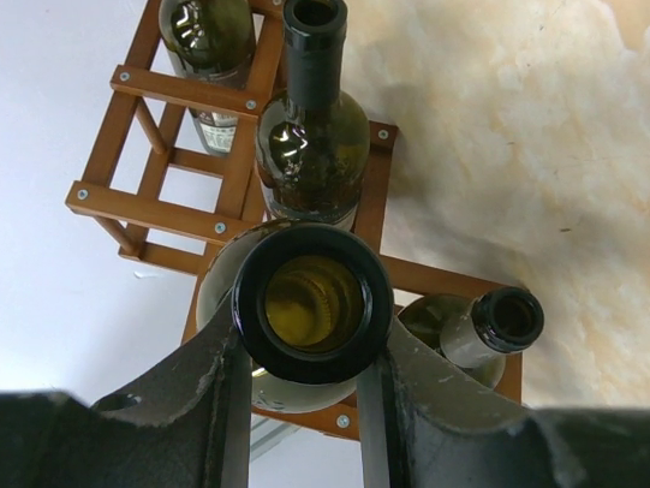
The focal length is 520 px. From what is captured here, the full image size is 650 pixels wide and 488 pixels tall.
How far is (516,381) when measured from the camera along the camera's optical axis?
367 millimetres

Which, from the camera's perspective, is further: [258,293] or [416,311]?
[416,311]

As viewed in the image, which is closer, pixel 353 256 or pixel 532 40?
pixel 353 256

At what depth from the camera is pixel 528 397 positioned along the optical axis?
1.491ft

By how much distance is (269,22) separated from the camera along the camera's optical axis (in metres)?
0.426

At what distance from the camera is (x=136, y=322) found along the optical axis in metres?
0.601

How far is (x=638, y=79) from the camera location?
201 millimetres

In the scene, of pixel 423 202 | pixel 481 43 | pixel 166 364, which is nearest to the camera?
pixel 166 364

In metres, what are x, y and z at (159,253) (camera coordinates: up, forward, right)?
(-0.008, 0.483, -0.156)

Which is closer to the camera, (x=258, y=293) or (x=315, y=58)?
(x=258, y=293)

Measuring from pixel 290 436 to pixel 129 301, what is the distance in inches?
9.75

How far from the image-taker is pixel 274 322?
0.395 ft

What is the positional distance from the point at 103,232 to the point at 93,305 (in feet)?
0.280

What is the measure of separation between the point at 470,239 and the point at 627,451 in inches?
14.70

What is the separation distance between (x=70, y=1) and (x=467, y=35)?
433 millimetres

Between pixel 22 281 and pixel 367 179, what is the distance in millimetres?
397

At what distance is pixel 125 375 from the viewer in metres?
0.604

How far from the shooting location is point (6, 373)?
0.564 metres

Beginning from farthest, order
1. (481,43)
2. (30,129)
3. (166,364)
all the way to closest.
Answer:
1. (30,129)
2. (481,43)
3. (166,364)

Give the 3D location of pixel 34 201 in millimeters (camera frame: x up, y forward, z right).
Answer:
(45, 534, -307)

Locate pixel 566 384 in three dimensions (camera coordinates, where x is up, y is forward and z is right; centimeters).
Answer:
(-10.2, 38.4, 17.6)

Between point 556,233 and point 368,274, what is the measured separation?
0.223 m

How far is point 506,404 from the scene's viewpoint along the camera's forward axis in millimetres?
66
